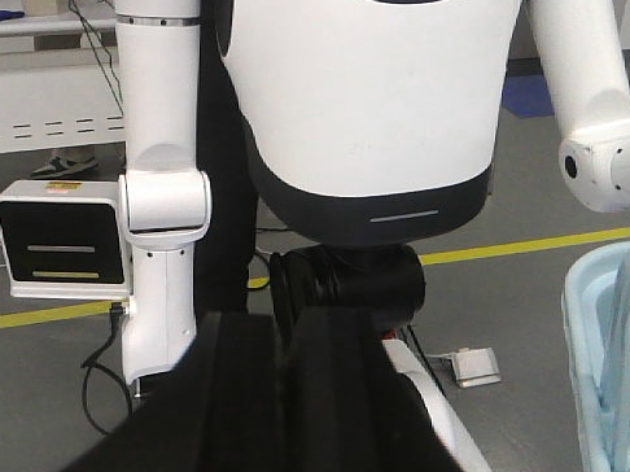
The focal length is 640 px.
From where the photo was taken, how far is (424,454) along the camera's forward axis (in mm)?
83

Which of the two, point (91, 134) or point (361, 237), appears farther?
point (91, 134)

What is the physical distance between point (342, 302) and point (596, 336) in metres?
0.392

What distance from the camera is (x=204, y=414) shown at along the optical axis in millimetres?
85

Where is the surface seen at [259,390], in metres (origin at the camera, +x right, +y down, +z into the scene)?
(-0.008, 0.022, 0.092)

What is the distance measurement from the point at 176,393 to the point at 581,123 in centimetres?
67.6

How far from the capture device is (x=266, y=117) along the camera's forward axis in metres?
0.628

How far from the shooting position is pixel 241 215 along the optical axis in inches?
37.25

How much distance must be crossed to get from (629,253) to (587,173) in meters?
0.312

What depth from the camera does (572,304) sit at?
1.320 ft

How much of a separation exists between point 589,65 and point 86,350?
4.729 ft

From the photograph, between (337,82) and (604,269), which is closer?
(604,269)

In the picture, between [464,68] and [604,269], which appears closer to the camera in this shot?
[604,269]

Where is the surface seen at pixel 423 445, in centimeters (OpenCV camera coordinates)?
(1.4, 2.7, 8.5)

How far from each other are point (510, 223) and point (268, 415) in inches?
87.76

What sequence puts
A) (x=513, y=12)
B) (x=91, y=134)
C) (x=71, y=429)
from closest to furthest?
(x=513, y=12) → (x=71, y=429) → (x=91, y=134)

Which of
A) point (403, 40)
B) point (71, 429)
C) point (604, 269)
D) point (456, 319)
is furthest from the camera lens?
point (456, 319)

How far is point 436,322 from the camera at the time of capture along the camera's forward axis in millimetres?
1783

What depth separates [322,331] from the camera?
107mm

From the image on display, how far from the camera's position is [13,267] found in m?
1.859

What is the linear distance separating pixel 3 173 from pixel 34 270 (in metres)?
0.938

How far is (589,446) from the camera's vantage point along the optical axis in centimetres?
36.8

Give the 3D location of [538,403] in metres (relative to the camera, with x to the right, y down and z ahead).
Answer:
(0.509, 0.381, 1.531)
